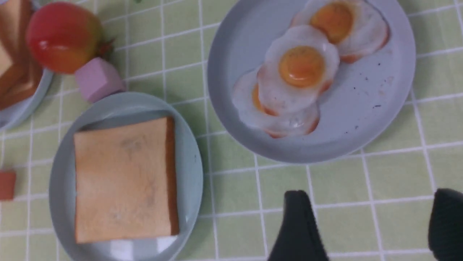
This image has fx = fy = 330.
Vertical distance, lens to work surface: 0.30 meters
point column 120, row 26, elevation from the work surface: 0.00 meters
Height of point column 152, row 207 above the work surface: 0.04 meters
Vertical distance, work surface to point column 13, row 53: 0.05 meters
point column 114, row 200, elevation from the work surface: 0.04 meters
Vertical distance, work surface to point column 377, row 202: 0.00 meters
